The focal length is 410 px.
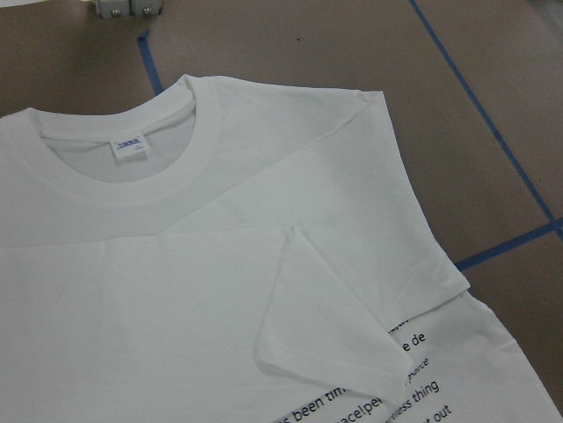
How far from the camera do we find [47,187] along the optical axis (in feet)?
1.14

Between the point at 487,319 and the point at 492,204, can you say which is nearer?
the point at 487,319

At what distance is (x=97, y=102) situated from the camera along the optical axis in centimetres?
39.5

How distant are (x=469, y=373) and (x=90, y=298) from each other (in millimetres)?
341

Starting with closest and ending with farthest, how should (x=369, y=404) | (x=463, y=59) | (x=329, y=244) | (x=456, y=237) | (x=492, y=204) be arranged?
(x=369, y=404) → (x=329, y=244) → (x=456, y=237) → (x=492, y=204) → (x=463, y=59)

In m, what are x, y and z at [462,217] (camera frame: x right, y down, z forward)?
(0.202, 0.004, 0.459)

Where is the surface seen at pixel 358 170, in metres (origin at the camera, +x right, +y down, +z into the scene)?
(0.083, -0.047, 0.443)

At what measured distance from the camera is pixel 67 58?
0.41 metres

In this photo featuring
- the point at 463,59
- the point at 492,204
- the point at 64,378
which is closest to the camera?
the point at 64,378

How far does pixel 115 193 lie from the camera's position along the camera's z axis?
36.3cm

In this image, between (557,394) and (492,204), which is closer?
(557,394)

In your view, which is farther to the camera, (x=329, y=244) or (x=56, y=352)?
(x=329, y=244)

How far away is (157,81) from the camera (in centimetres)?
42.4

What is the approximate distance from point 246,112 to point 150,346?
9.88 inches

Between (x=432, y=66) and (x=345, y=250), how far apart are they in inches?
12.36

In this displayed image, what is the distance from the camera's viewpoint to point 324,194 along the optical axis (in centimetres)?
42.0

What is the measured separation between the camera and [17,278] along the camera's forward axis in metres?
0.31

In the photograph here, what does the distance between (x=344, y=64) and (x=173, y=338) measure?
0.38m

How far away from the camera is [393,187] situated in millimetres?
446

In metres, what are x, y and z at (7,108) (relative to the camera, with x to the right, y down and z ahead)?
(-0.248, -0.095, 0.368)

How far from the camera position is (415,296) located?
39.6 cm

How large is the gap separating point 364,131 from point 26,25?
36.8cm

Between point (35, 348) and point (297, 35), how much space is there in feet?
1.41
